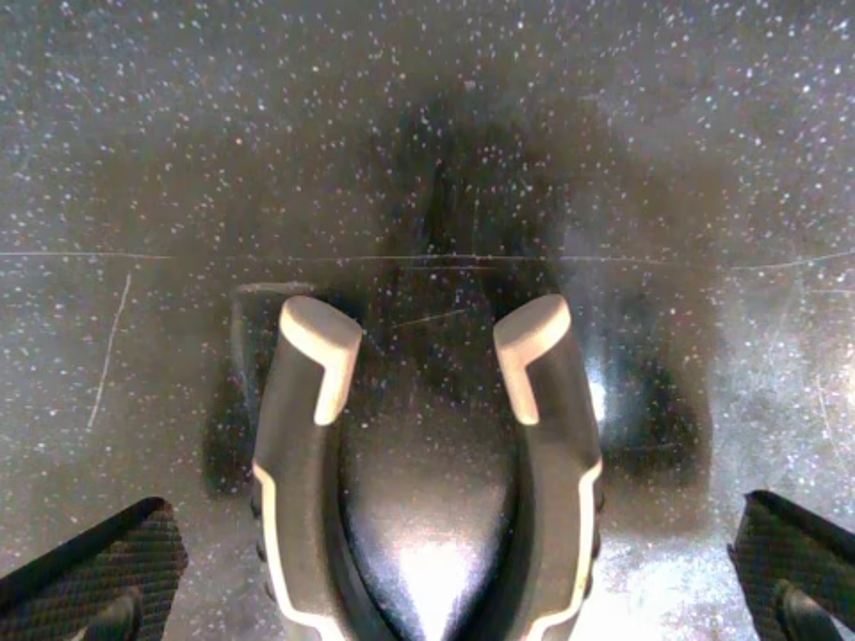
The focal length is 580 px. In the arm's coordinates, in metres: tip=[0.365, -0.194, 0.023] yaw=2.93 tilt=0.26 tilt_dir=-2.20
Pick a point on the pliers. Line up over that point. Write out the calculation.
Pliers: at (316, 447)
Spot straight below the gripper: (442, 501)
Gap right in the picture ~ -0.020 m
Gap up in the picture ~ 0.018 m
Picture right, in the arm's axes = (cos(yaw), sin(yaw)) = (cos(2.93), sin(2.93)) = (-0.978, 0.210)
Picture up, in the arm's axes = (-sin(yaw), cos(yaw)) = (-0.210, -0.978)
Move = gap right * picture right + gap up * picture up = -0.020 * (-0.978, 0.210) + 0.018 * (-0.210, -0.978) = (0.016, -0.022) m
New position = tip + move = (0.365, -0.194) + (0.016, -0.022) = (0.381, -0.216) m
Length of the move = sqrt(0.016**2 + (-0.022)**2) = 0.027 m
Lined up before moving (within 0.02 m)? 0.027 >= 0.02, so no
